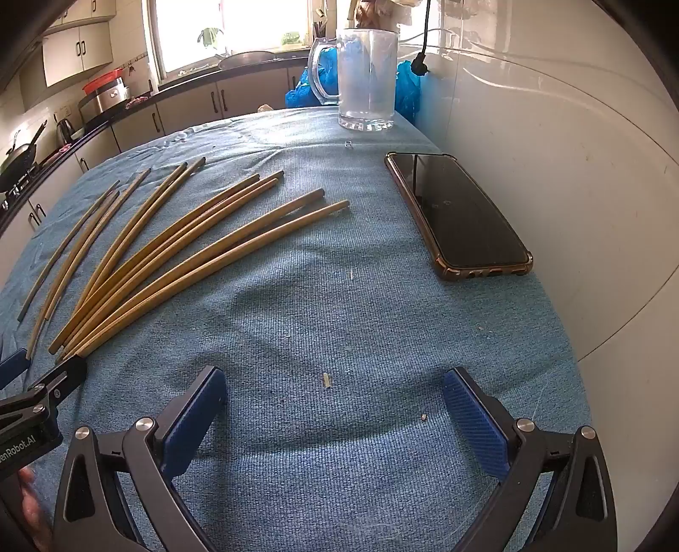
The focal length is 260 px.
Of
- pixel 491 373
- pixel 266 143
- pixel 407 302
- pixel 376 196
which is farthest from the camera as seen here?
pixel 266 143

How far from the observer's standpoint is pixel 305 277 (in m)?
0.147

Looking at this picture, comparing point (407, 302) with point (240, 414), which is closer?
point (240, 414)

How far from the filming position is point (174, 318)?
0.426ft

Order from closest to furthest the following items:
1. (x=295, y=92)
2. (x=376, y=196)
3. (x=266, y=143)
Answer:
(x=376, y=196), (x=266, y=143), (x=295, y=92)

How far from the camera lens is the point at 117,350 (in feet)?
0.377

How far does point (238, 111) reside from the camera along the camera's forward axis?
102.6cm

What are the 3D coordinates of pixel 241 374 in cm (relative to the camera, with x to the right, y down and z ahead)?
(-4.4, 3.8, 11.3)

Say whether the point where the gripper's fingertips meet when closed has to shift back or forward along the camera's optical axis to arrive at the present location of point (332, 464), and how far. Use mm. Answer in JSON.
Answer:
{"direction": "back", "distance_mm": 40}

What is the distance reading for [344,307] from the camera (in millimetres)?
135

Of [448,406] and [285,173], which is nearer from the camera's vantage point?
[448,406]

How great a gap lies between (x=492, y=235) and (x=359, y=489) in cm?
17.4

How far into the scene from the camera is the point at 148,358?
114mm

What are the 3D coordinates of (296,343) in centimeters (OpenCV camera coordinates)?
(-1.8, 2.4, 12.3)

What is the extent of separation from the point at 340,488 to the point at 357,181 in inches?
8.50

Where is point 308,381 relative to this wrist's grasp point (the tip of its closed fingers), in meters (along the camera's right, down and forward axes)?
(-0.013, 0.003, -0.018)

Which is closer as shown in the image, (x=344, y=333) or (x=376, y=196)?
(x=344, y=333)

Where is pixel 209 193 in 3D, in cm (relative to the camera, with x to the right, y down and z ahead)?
(-11.4, -9.1, 20.6)

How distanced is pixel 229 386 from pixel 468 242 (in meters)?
0.164

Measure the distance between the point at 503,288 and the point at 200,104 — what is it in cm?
148.4

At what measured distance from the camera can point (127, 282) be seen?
139 mm

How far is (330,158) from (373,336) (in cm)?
19.5

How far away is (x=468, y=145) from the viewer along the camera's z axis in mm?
344

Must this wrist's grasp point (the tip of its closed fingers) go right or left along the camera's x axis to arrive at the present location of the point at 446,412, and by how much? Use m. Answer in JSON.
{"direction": "right", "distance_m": 0.049}

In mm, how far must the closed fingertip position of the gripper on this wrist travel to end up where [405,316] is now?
43

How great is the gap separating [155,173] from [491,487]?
0.420 metres

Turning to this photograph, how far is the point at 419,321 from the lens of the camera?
13.0 centimetres
